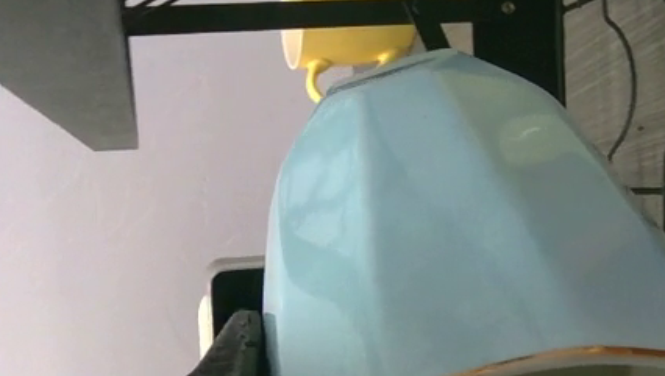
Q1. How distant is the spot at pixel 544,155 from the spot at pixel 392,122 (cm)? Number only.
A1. 2.9

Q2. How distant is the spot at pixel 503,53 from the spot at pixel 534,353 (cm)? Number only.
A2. 26.9

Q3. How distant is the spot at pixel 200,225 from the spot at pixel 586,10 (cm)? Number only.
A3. 53.9

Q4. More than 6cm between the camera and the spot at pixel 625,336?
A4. Yes.

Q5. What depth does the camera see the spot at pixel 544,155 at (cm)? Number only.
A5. 12.2

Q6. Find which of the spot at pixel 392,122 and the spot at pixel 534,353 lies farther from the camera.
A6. spot at pixel 392,122

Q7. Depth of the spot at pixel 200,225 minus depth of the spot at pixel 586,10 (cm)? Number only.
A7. 44.4

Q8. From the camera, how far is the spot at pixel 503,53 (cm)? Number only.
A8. 33.6

